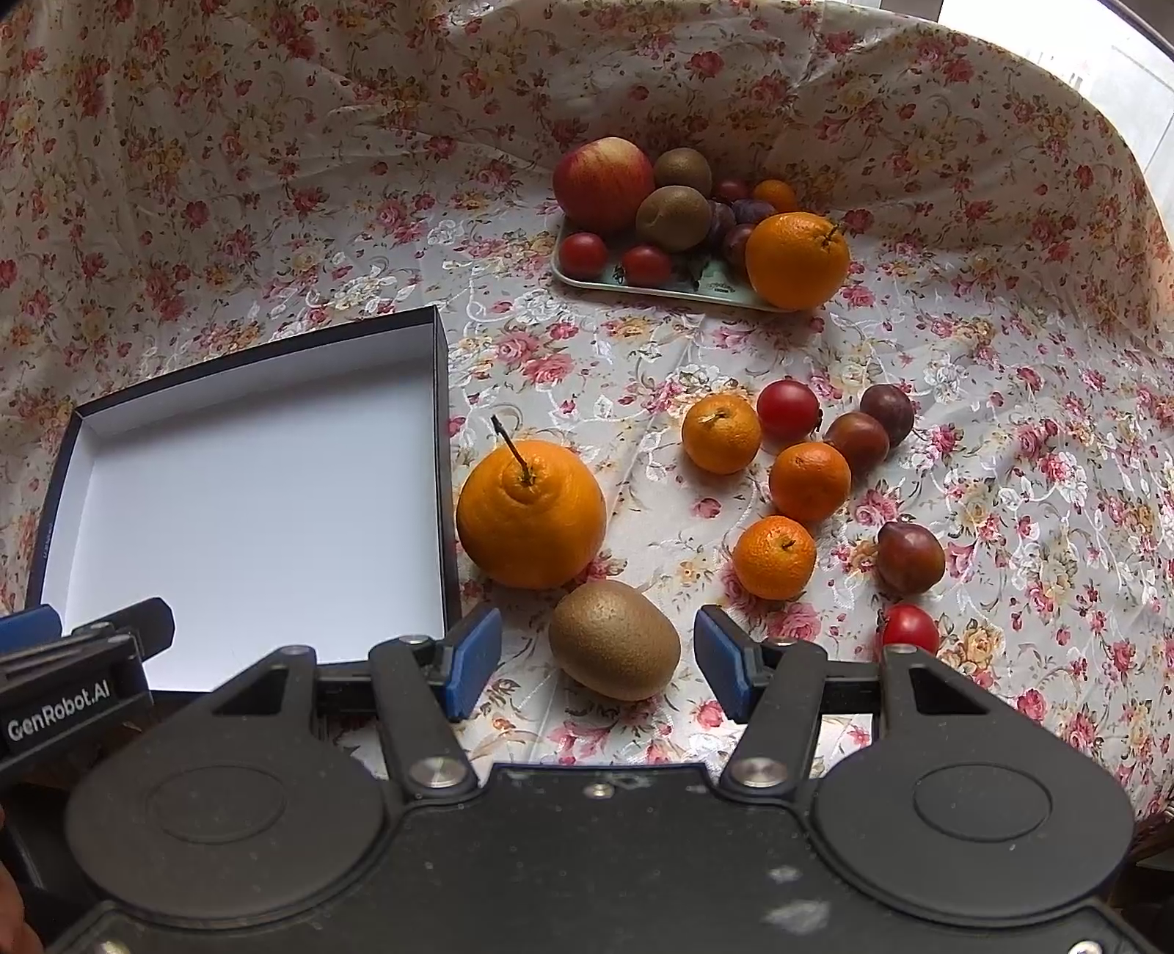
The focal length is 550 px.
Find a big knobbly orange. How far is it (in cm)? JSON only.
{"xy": [530, 507], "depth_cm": 21.5}
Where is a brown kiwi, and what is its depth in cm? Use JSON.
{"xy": [615, 639], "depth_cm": 20.6}
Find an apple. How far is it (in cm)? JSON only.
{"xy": [604, 184], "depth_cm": 33.2}
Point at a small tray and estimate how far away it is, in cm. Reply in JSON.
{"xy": [683, 287], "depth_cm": 35.9}
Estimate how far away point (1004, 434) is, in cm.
29.9
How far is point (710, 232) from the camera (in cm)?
36.1
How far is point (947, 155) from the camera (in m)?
0.320
